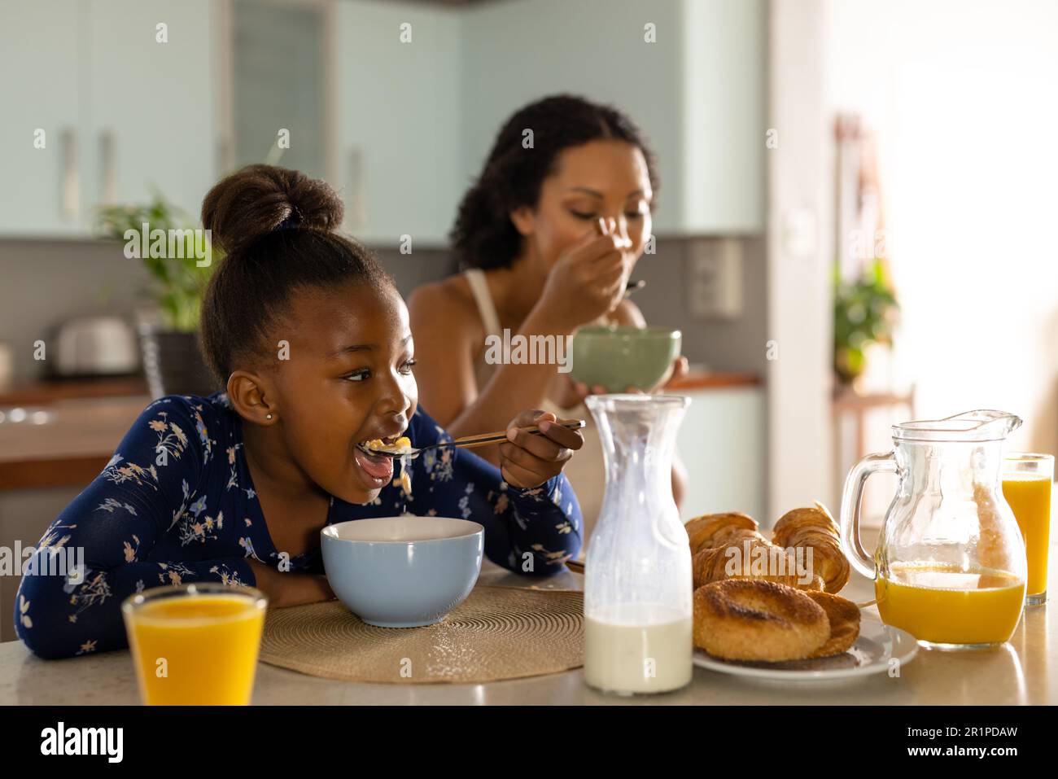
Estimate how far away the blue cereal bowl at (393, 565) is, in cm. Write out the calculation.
Edge pixels: (323, 566), (481, 566)
Physical size ≈ 14.1 cm
Size in pixels = 481 − 323 = 158 px
Focal length ≈ 1180 px
Depth = focal length × physical size / size in pixels = 1180 × 14.1 / 158 = 105.3 cm
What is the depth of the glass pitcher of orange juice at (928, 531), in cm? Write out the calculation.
Edge pixels: (951, 415), (950, 649)
Physical size ≈ 19.3 cm
Size in pixels = √((951 − 950)² + (649 − 415)²) = 234 px
Depth = focal length × physical size / size in pixels = 1180 × 19.3 / 234 = 97.3 cm
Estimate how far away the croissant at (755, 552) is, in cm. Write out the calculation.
Edge pixels: (692, 554), (813, 556)
Physical size ≈ 10.9 cm
Size in pixels = √((813 − 692)² + (556 − 554)²) = 121 px
Depth = focal length × physical size / size in pixels = 1180 × 10.9 / 121 = 106.3 cm
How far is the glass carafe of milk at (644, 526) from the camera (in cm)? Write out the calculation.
Edge pixels: (639, 394), (637, 693)
Physical size ≈ 21.6 cm
Size in pixels = √((639 − 637)² + (693 − 394)²) = 299 px
Depth = focal length × physical size / size in pixels = 1180 × 21.6 / 299 = 85.2 cm
